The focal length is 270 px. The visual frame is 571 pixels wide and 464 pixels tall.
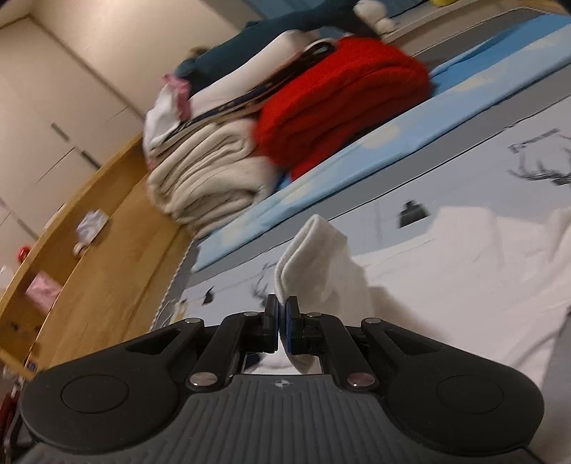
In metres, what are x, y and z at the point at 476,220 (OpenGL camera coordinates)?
(0.284, 0.028, -0.317)

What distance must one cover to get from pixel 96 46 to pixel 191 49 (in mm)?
791

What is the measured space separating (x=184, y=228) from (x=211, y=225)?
239 mm

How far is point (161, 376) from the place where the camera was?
54 mm

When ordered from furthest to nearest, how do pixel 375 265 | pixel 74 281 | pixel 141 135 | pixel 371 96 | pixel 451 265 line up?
pixel 141 135 > pixel 74 281 > pixel 371 96 > pixel 375 265 > pixel 451 265

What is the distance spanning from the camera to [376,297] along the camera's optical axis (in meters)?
0.374

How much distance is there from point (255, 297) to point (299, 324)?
52.7 centimetres

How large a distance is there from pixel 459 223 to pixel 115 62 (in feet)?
5.946

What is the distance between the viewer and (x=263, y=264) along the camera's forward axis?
0.682 meters

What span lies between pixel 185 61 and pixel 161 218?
28.49 inches

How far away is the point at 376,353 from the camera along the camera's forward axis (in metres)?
0.073

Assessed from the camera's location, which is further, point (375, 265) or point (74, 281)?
point (74, 281)

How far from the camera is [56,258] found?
0.779 meters

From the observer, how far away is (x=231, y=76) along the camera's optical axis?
0.795 m

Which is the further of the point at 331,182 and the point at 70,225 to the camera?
the point at 70,225

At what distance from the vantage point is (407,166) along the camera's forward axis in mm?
515

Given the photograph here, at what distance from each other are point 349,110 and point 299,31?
345 mm

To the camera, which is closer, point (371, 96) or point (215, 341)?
point (215, 341)

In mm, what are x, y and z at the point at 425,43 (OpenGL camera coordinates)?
(618, 852, -804)

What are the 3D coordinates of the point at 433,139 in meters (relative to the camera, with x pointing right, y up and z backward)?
(0.331, 0.219, -0.495)

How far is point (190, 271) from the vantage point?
1.054m

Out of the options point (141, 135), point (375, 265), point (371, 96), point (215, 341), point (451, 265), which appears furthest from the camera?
point (141, 135)

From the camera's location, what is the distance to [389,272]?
390 millimetres
